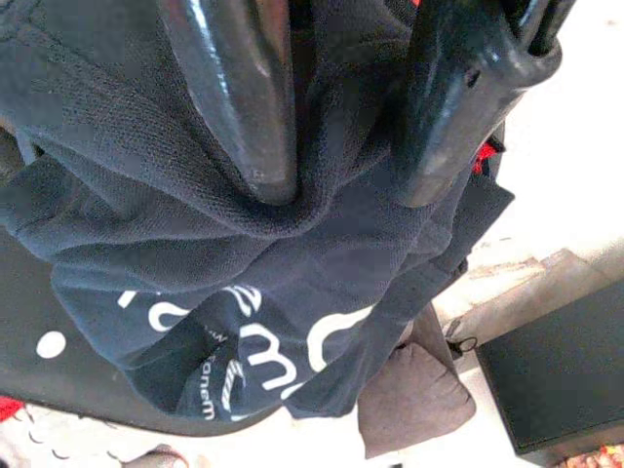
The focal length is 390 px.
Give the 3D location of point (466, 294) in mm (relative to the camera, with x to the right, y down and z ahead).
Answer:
(529, 191, 1300)

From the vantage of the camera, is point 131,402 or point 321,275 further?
point 131,402

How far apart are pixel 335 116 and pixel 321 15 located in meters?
0.026

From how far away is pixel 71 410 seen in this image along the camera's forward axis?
11.30 inches

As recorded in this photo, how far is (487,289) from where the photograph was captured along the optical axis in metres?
1.285

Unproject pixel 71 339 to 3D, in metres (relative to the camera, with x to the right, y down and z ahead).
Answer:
(-0.174, 0.075, 0.284)

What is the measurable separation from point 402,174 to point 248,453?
71.1 centimetres

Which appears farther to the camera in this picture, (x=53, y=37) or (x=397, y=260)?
(x=397, y=260)

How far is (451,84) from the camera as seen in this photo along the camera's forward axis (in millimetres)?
61

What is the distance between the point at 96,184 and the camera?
0.344 feet

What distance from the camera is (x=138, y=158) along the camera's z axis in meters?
0.083

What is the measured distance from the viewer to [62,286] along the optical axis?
150mm

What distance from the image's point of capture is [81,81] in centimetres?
8.6

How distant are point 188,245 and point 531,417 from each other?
1.162 metres

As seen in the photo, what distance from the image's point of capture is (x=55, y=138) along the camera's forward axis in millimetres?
91

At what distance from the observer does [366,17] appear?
3.35 inches

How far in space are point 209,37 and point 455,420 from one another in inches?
35.46

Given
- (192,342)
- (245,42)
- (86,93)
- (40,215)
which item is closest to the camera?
(245,42)

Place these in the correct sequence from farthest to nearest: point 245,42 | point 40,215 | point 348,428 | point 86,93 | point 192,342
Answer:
point 348,428 → point 192,342 → point 40,215 → point 86,93 → point 245,42

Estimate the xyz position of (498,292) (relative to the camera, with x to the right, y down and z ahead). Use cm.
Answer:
(63.6, 18.1, 129.4)

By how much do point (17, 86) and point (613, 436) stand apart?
3.897 feet

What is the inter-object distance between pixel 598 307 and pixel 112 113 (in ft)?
4.084

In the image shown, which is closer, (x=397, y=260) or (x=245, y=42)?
(x=245, y=42)
